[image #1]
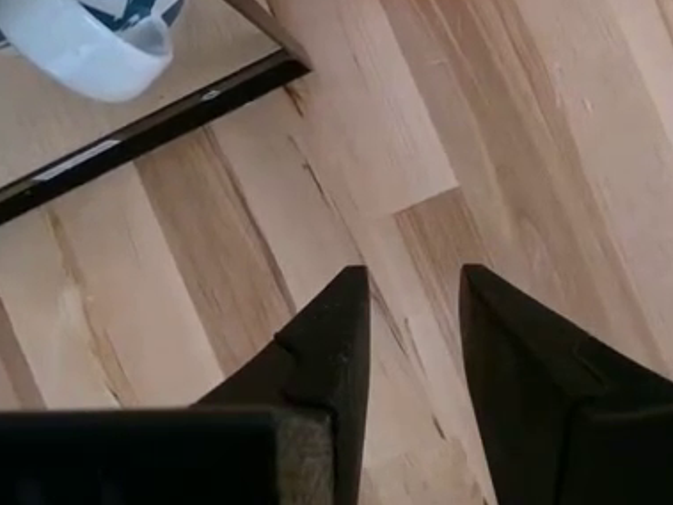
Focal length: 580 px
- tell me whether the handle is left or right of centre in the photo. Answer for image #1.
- left
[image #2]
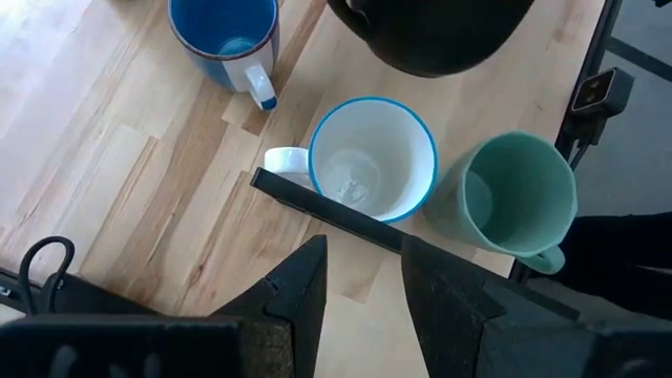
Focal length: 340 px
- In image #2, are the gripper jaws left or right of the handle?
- left
